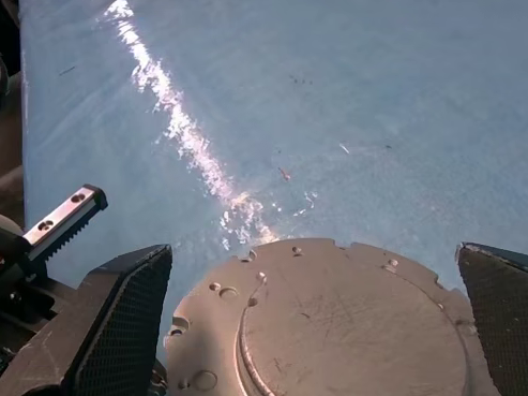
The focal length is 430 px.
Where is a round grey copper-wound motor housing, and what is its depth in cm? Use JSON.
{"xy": [318, 354], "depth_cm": 8.7}
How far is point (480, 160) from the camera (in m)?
0.220
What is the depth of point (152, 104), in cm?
33.7
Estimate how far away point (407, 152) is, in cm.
23.7
